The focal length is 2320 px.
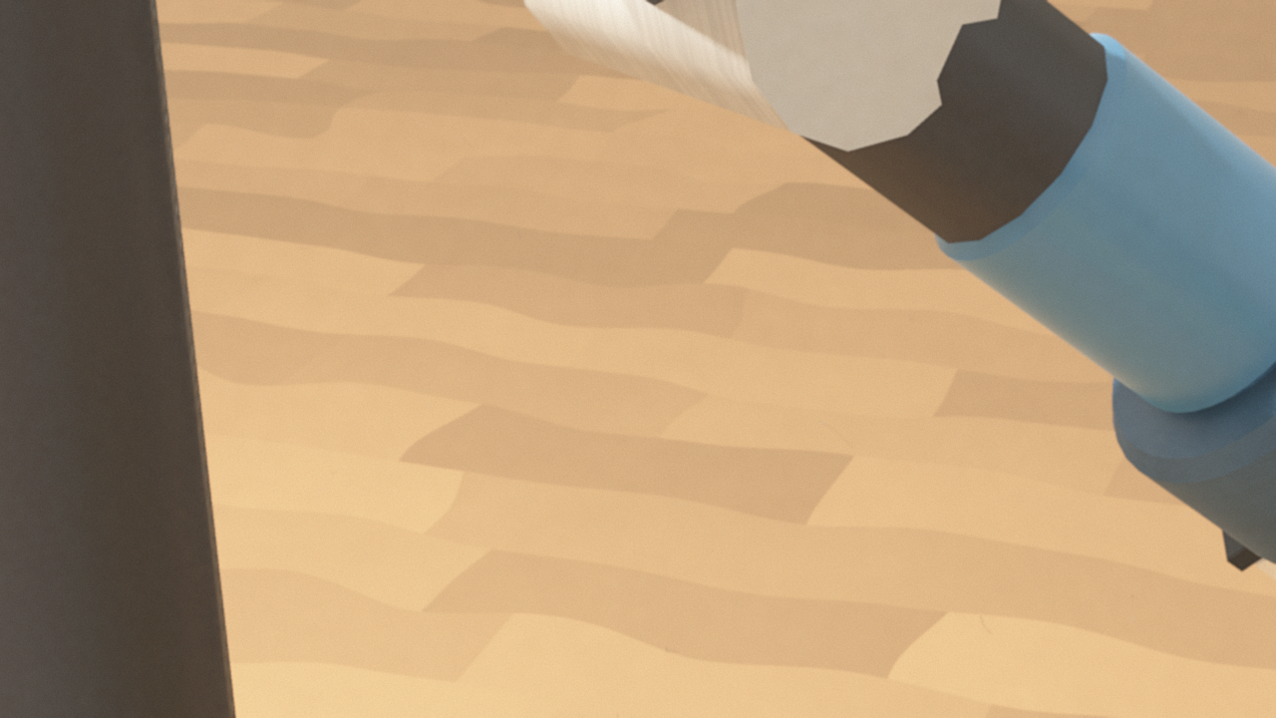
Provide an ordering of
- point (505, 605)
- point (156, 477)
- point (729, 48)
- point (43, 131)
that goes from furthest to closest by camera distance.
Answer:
point (505, 605), point (729, 48), point (156, 477), point (43, 131)

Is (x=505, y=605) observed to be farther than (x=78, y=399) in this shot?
Yes

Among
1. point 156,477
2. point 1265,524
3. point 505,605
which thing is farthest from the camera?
point 505,605

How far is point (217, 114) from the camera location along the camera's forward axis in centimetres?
140.9

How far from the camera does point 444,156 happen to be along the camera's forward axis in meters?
1.32

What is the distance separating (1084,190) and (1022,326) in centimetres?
62.3

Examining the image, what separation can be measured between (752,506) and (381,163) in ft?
1.58

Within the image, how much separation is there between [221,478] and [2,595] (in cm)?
68.8

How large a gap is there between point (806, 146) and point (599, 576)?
52.5cm

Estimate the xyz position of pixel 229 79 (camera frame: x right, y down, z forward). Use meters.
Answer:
(-0.260, -0.178, 1.480)

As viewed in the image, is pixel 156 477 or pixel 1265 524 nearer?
pixel 156 477

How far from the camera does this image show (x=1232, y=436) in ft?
1.56

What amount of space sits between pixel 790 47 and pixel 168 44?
3.973 feet

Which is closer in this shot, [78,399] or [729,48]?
[78,399]

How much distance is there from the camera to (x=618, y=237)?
3.899 ft

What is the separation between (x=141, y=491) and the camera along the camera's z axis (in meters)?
0.26

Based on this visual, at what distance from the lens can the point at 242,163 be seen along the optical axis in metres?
1.32

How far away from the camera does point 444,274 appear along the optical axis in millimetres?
1145

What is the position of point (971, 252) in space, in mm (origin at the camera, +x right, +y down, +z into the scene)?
(67, -21, 465)

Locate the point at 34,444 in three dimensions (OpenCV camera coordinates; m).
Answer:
(-0.065, 0.009, 0.250)

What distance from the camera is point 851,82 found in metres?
0.42

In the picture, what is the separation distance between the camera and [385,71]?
1.49m
